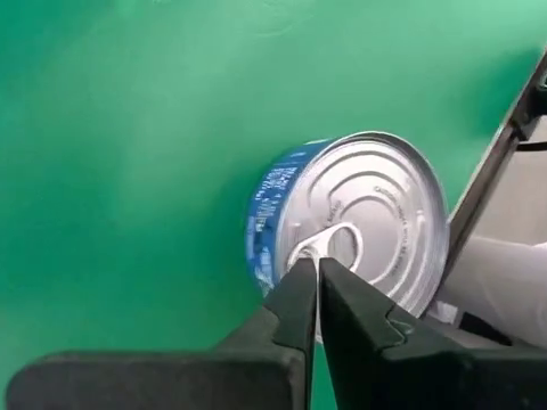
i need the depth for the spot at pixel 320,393 Estimated at 0.175 metres.
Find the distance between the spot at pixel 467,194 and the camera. Approximately 0.215 metres.
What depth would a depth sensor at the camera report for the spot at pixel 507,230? The depth is 1.626 metres.
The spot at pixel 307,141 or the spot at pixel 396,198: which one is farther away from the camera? The spot at pixel 307,141 is more distant.
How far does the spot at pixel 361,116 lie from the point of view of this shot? Maybe 0.174 metres.
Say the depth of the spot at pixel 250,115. Roughly 0.148 metres.
